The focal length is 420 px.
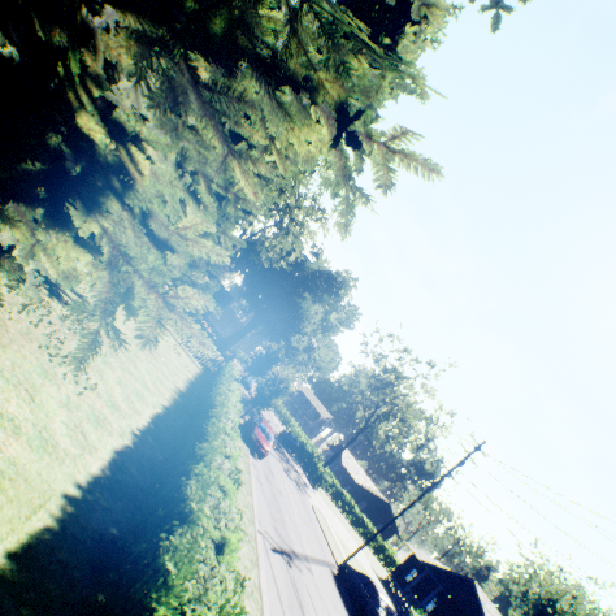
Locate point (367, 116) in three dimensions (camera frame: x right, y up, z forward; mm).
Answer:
(692, 2228, 5102)

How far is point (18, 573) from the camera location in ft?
15.1

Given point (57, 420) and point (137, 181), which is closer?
point (137, 181)

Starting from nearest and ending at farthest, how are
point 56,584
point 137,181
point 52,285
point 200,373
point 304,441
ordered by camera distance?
point 137,181, point 56,584, point 52,285, point 200,373, point 304,441

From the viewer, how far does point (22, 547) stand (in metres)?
4.93

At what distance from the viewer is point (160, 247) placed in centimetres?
449

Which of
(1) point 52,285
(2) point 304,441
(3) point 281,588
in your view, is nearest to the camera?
(3) point 281,588

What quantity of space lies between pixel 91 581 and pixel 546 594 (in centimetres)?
7276

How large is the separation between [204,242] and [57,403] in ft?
19.4

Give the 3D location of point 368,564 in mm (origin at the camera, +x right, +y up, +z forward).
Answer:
(6176, -26369, 40583)

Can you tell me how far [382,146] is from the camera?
16.8 feet

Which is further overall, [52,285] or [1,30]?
[52,285]

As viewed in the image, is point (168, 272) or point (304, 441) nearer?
point (168, 272)

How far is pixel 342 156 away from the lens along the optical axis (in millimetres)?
5076

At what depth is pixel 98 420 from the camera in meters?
9.35

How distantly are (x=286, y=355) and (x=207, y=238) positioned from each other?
241ft

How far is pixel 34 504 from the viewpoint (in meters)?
5.64

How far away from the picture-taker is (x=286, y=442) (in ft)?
162

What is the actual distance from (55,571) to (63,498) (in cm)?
138

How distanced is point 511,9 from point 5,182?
9119 mm

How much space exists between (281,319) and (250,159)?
66.8 meters

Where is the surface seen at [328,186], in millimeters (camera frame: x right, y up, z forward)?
(235, 1415, 5061)

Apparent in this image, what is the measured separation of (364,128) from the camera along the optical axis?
5.10 meters
